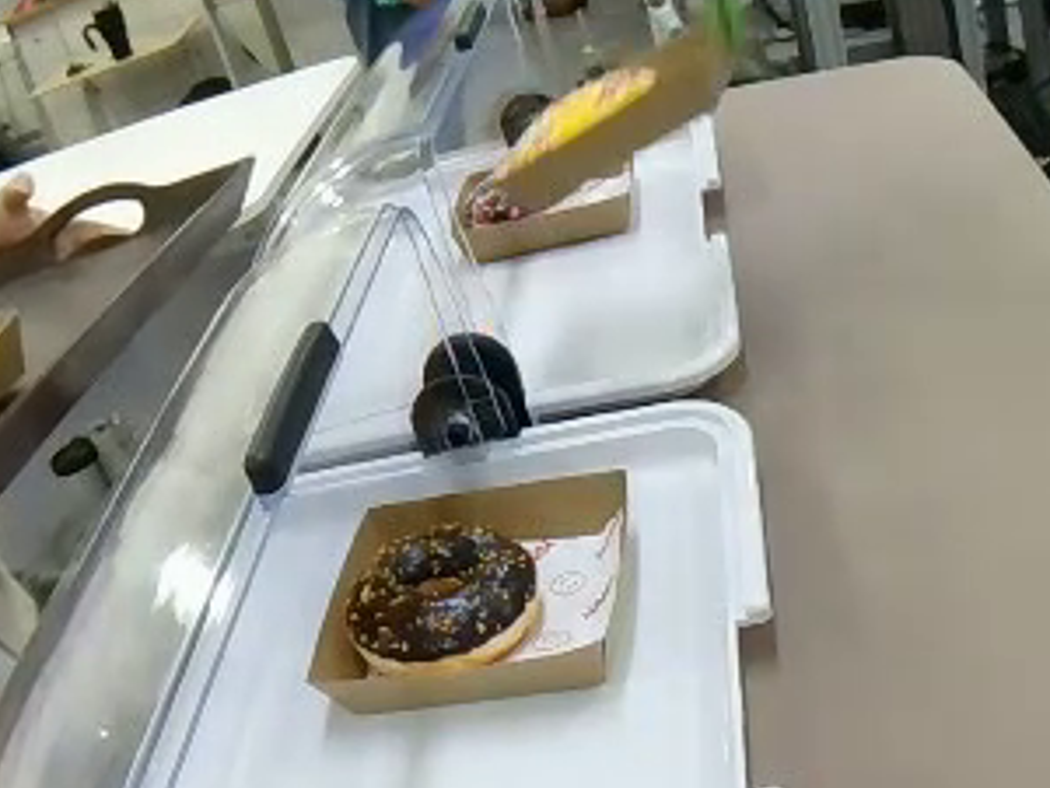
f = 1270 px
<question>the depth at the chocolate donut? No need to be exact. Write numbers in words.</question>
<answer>five hundred eighty-eight millimetres</answer>
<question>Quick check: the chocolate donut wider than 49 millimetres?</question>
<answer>yep</answer>
